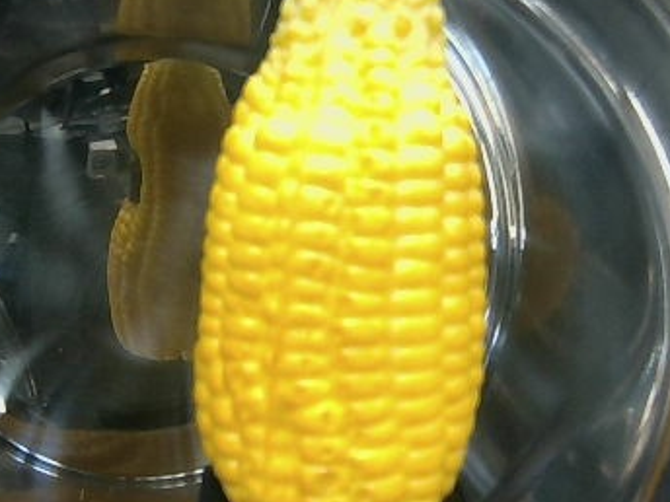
Input: In terms of distance to the camera, which is greater: pixel (108, 127) or pixel (423, 378)?
Output: pixel (108, 127)
Input: Length of the straight line joining pixel (108, 127) and pixel (343, 215)? I need it in centimetres. Leave out the unit.
Output: 12.3
Input: what depth is pixel (435, 244) at
I need it in centimetres. Leave out the unit.
Output: 12.6
Input: What's the depth to pixel (57, 230)? I need it in centimetres. Leave out the unit.
Output: 24.1
Input: distance camera pixel (141, 205)
I need it in centimetres. Leave out the unit.
Output: 23.6
